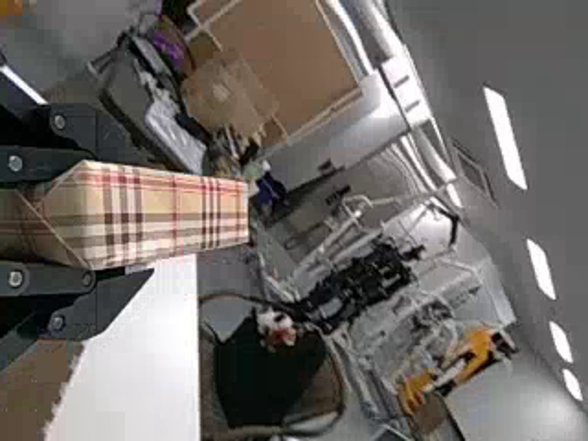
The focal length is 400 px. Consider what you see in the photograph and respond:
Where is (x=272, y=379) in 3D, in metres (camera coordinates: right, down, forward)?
(-0.066, 0.505, 1.270)

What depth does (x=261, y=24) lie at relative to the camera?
10.439 ft

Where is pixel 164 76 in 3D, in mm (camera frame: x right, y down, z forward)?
(-541, -605, 1694)

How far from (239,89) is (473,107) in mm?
3349

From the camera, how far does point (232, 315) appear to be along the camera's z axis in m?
2.762

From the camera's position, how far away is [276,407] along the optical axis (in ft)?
4.148

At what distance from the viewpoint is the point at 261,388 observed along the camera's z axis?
1269mm

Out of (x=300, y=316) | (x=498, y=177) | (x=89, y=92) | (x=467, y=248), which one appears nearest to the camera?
(x=300, y=316)

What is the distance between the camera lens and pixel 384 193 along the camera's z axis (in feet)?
16.078

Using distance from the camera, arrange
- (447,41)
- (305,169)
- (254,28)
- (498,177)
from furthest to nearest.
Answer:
(305,169)
(498,177)
(447,41)
(254,28)

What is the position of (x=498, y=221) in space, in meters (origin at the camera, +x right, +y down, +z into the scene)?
(2.891, 0.014, 5.465)

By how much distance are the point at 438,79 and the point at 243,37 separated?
2.558 m

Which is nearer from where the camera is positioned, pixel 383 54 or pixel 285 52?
pixel 285 52

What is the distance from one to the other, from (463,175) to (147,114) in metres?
5.327

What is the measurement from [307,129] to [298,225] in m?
1.417

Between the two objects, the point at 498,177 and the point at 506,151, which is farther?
the point at 498,177

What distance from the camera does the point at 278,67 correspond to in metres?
3.413

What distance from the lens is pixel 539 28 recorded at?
257.2 centimetres

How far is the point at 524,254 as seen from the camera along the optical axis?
5.368 metres

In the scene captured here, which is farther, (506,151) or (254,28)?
(506,151)

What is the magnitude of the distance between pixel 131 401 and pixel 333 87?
353.4cm

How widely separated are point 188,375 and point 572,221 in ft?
13.582

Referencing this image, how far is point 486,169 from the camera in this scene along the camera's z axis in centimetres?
491.5
